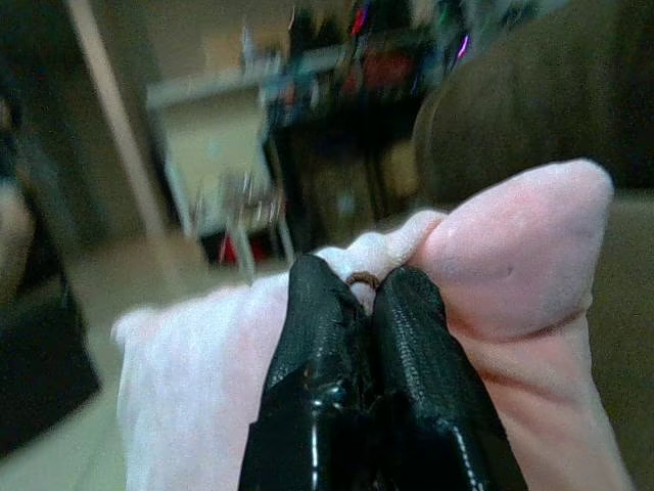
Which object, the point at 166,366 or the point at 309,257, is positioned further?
the point at 166,366

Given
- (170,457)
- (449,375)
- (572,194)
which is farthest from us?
(170,457)

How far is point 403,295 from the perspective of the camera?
7.8 centimetres

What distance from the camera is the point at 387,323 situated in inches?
2.88

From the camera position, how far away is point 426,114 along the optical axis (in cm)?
74.7

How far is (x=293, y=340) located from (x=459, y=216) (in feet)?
0.186

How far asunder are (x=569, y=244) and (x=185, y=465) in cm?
11.3

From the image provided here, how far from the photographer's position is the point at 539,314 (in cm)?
9.5

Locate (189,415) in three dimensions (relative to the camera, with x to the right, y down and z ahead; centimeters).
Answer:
(-3.9, 5.0, 11.7)

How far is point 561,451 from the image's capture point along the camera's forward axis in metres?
0.093

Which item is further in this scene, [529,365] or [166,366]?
[166,366]

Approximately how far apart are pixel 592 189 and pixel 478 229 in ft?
0.083

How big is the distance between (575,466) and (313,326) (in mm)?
72

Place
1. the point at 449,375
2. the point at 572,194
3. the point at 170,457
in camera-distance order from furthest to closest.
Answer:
the point at 170,457
the point at 572,194
the point at 449,375

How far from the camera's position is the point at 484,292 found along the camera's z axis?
0.098 m

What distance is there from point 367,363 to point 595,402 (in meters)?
0.064

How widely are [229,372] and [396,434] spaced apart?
0.211 ft

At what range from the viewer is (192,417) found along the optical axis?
11.6 cm

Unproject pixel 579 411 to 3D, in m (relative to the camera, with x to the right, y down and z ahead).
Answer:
(0.057, 0.038, 0.093)

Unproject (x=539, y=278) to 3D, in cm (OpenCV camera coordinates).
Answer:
(4.7, 0.8, 9.3)

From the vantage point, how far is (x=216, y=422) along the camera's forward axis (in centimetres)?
11.0

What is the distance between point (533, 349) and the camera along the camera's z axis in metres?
0.097
